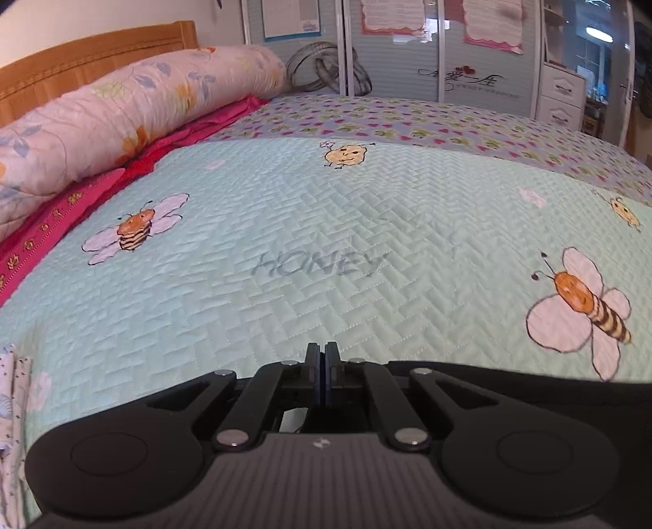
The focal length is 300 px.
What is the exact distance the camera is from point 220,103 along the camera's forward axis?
2.742 ft

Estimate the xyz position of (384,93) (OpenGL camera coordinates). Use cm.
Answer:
(42.4, 122.8, -173.1)

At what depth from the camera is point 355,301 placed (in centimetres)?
25.5

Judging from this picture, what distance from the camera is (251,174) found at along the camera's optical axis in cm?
48.2

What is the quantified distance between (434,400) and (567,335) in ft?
0.749

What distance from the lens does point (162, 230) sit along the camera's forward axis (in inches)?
14.60

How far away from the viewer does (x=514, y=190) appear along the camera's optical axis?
39.8 cm

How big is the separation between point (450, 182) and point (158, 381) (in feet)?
1.481

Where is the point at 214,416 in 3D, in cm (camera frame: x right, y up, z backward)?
(-2.8, -3.7, -7.1)

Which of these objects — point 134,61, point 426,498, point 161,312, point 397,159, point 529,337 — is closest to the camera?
point 426,498

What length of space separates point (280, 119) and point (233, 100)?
226 mm

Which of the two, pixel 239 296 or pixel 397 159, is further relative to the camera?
pixel 397 159

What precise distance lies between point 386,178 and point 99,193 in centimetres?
53.5

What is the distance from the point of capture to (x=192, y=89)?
66.1 cm

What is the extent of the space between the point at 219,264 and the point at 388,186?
257 millimetres

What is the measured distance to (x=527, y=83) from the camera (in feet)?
4.306

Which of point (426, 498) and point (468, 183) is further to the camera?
point (468, 183)

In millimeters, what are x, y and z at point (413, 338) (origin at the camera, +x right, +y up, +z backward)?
(71, -47, -220)

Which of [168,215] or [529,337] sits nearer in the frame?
[529,337]

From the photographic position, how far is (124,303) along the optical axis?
27.0 centimetres

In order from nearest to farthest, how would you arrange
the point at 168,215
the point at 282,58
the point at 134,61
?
1. the point at 168,215
2. the point at 134,61
3. the point at 282,58

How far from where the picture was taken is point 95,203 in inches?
18.24

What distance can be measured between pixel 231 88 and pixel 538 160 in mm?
923
